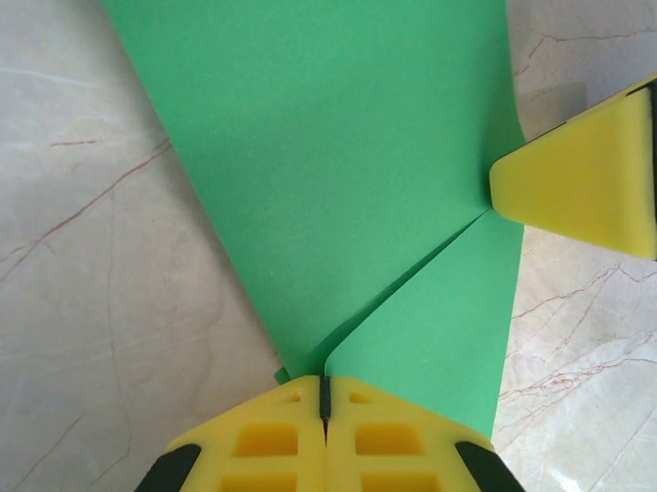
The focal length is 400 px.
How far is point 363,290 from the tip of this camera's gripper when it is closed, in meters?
0.03

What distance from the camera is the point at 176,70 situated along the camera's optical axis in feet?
0.25

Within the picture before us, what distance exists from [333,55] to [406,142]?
0.090 ft

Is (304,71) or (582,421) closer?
(304,71)

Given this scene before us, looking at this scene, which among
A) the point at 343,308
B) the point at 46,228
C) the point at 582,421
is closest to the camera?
the point at 46,228

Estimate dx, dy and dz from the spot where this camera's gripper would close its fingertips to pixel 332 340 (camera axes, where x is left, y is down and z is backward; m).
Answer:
(-0.001, -0.013, -0.003)

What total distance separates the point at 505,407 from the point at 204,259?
0.340ft

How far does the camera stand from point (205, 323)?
83 mm

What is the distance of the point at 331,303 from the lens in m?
0.10

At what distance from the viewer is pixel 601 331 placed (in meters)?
0.15

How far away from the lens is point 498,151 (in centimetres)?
11.7

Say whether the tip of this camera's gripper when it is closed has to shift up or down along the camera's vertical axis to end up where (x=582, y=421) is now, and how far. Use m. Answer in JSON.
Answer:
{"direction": "down", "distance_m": 0.028}

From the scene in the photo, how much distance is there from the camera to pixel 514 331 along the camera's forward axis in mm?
125

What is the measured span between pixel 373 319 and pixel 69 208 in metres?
0.07

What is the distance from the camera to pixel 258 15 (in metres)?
0.08

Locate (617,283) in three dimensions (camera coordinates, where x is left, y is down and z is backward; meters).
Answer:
(-0.110, 0.013, -0.148)

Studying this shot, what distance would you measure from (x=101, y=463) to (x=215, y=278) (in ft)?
0.13

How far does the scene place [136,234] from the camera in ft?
0.25

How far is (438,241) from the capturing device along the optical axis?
109mm

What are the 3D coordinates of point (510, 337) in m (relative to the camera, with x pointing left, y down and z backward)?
(-0.058, 0.028, -0.124)

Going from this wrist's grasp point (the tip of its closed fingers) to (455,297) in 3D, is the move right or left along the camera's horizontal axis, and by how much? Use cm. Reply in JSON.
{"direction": "right", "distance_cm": 3.6}

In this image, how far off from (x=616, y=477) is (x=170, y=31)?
0.21 m

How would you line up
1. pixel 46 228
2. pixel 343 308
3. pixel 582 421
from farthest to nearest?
1. pixel 582 421
2. pixel 343 308
3. pixel 46 228

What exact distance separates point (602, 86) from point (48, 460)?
18.4 centimetres

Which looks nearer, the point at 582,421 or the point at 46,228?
the point at 46,228

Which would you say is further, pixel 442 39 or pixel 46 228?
pixel 442 39

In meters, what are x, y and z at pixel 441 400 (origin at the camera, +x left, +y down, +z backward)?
(-0.033, 0.043, -0.113)
